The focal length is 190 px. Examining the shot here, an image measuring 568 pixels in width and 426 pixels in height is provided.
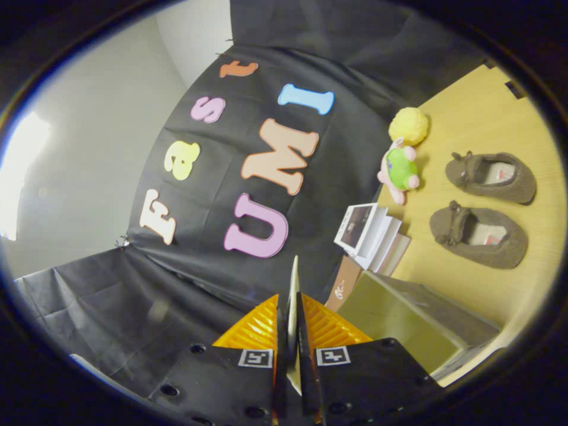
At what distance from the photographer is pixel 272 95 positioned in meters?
0.903

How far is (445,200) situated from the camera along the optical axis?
353 mm

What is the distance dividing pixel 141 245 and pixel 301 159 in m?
1.195

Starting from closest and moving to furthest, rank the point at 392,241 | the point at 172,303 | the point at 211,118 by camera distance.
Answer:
the point at 392,241
the point at 172,303
the point at 211,118

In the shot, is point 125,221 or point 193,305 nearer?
point 193,305

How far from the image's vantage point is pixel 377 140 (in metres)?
0.863

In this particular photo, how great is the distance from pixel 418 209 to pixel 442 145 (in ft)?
0.820

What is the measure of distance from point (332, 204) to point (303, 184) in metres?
0.182

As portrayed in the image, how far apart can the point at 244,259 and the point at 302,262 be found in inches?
12.07

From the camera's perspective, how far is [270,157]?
0.936m

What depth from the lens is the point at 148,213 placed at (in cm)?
101.9

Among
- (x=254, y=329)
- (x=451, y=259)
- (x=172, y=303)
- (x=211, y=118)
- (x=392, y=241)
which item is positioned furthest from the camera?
(x=211, y=118)

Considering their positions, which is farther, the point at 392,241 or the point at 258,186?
the point at 258,186

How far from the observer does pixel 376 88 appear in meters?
0.814

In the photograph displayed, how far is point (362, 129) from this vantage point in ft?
2.848

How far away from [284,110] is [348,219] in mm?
730

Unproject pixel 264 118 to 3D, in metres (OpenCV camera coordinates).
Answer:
(-0.108, -0.582, 0.918)

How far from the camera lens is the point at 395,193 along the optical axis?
1.864 feet

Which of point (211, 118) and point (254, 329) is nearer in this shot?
point (254, 329)

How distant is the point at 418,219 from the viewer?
0.448 meters

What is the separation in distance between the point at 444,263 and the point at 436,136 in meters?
0.471

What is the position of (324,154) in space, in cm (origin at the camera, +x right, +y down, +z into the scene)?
(20.1, -33.7, 92.1)

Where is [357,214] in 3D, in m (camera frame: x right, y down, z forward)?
(0.263, 0.004, 0.660)
